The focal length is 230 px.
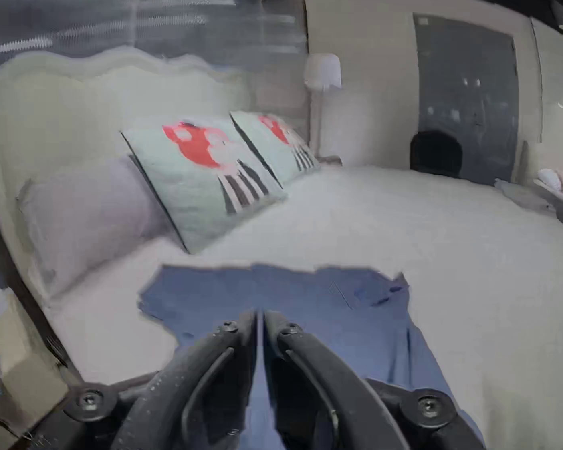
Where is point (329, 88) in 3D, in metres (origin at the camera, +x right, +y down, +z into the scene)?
(0.611, -1.652, 2.419)

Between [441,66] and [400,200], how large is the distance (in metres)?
2.492

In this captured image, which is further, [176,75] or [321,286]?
[176,75]

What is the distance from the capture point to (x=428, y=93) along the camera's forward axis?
79.21 inches

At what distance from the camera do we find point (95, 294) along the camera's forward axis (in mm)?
320

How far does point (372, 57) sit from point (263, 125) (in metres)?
2.246

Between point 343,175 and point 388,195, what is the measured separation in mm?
322

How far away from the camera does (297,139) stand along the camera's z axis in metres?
1.079

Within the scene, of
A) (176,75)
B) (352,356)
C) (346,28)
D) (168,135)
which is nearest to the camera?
(352,356)

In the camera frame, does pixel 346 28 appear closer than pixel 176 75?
No

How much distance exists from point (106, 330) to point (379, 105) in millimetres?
2938

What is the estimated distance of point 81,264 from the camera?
361 mm

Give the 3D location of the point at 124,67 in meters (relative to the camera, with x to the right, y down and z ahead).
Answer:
(-0.592, -0.605, 0.585)

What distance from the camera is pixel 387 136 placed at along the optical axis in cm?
240.2

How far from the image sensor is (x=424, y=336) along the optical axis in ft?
0.853

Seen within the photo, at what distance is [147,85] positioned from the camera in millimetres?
700

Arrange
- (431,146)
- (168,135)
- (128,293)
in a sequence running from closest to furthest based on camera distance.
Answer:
(128,293)
(168,135)
(431,146)

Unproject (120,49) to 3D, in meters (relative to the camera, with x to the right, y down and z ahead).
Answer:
(-0.613, -0.686, 0.550)

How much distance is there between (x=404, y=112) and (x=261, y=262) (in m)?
2.705

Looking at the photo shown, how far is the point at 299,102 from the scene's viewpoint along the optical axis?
223.7cm

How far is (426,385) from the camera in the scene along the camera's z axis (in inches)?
7.52

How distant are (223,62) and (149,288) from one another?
1309 millimetres

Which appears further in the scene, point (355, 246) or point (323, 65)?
point (323, 65)
